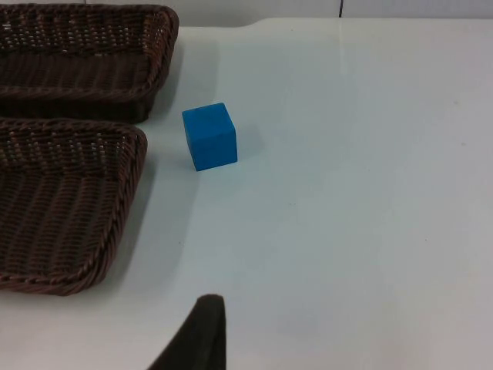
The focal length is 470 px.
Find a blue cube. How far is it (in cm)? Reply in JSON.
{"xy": [209, 136], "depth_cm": 49.1}
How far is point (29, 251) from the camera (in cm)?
44.8
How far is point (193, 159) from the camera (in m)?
0.516
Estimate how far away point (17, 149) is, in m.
0.505
